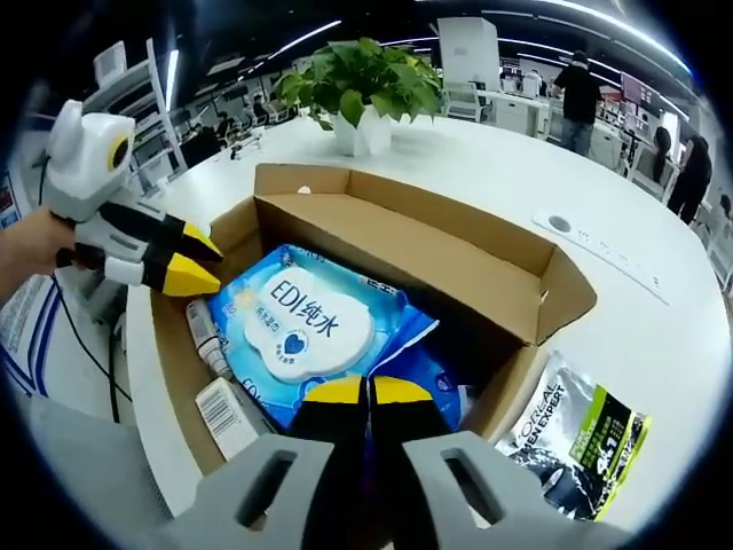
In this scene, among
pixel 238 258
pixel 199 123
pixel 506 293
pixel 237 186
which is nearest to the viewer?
pixel 506 293

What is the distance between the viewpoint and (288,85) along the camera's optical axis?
399 millimetres

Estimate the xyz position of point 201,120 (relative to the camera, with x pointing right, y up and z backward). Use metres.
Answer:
(-4.154, 3.749, -4.083)

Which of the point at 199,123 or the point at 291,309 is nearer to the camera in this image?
the point at 291,309

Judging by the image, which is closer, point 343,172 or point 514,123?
point 343,172

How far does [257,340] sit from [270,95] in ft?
22.679

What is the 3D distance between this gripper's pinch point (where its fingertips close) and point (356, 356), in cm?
1.9

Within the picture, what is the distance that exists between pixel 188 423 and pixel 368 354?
117 millimetres

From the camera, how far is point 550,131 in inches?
68.13

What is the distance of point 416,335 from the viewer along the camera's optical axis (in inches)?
4.72

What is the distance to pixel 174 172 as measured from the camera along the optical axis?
1.463 m

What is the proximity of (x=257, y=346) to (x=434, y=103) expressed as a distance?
53.4cm

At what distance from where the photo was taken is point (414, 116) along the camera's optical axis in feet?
1.604

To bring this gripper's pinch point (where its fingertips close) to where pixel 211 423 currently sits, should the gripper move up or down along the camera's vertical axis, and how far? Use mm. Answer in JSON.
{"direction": "down", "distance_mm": 37}

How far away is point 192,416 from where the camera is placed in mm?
96

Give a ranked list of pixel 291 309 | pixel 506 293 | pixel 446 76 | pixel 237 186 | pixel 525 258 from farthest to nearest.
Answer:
pixel 446 76 → pixel 237 186 → pixel 525 258 → pixel 291 309 → pixel 506 293

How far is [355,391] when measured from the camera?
0.303 ft

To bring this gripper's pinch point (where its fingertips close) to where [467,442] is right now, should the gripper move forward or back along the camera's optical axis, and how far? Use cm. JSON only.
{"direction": "back", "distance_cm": 7.4}

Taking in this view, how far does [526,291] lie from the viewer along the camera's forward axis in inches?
6.01

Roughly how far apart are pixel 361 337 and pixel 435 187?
1.074 ft

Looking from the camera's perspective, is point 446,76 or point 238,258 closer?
point 238,258

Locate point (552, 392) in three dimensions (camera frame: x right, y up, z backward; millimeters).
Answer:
(151, -100, -135)

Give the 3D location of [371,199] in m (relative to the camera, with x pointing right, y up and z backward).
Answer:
(0.006, 0.099, -0.329)

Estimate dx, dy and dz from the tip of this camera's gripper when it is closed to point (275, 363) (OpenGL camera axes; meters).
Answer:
(-0.070, -0.005, -0.012)

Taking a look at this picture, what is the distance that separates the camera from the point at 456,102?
237.7 centimetres

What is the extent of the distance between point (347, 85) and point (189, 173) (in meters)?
1.126

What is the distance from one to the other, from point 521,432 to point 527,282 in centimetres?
12.5
